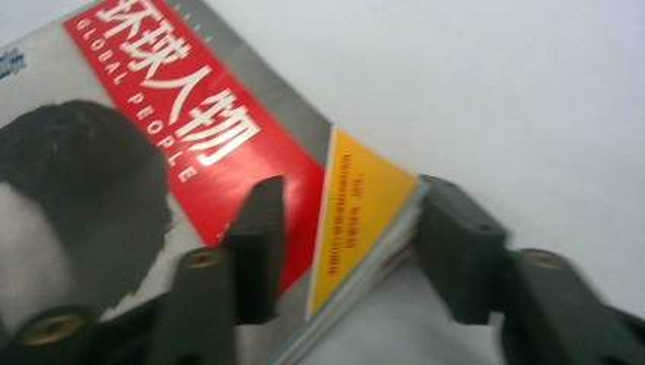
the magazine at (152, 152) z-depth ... 0.137 m
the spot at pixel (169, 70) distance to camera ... 0.158 m
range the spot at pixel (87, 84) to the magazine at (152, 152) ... 0.060 m
